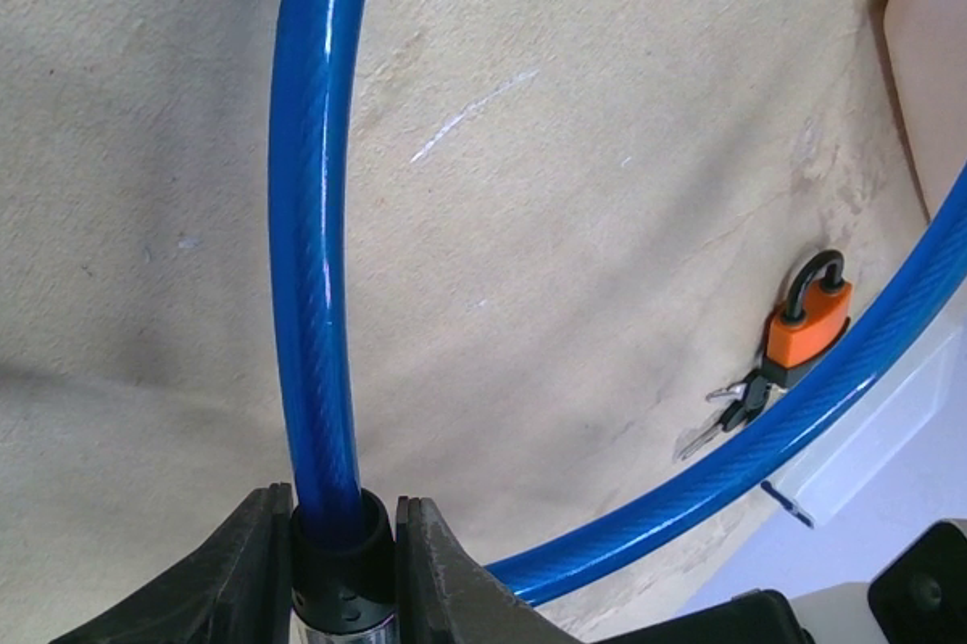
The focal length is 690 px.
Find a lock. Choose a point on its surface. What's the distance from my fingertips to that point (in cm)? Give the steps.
Where the fingertips would meet: at (347, 506), depth ≈ 14.8 cm
Lock: at (808, 322), depth ≈ 32.6 cm
Forward = object depth − fingertip depth = 32.6 − 14.8 = 17.8 cm
Right of the fingertips ≈ 20.9 cm
Down from the fingertips ≈ -5.7 cm
Distance = √(forward² + right² + down²) = √(17.8² + 20.9² + (-5.7)²) = 28.0 cm
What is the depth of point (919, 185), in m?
0.344
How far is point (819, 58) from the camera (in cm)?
22.2
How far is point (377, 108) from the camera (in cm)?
14.0
